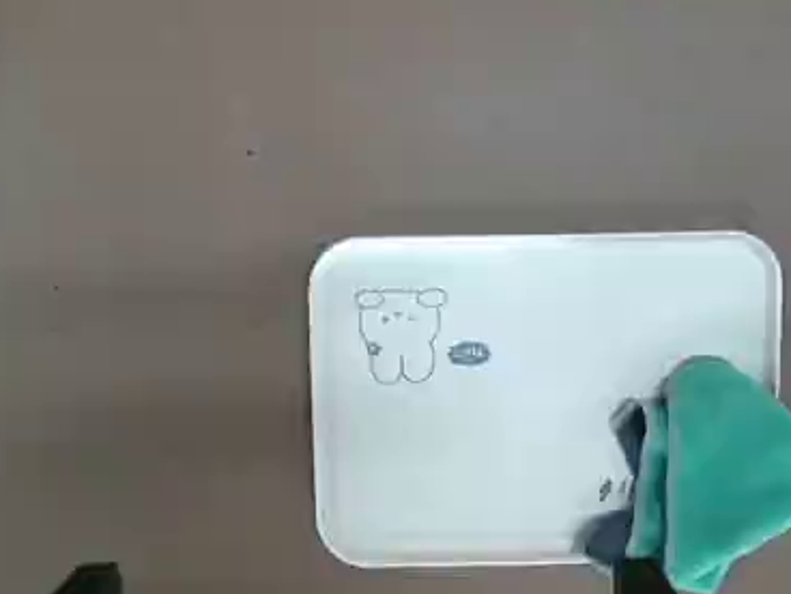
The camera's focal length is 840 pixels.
With respect to the gripper tips, the lateral displacement of the green cloth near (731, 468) is 0.201 m to the right.
Along where the gripper points, the separation between its tips and the green cloth is 0.353 m.
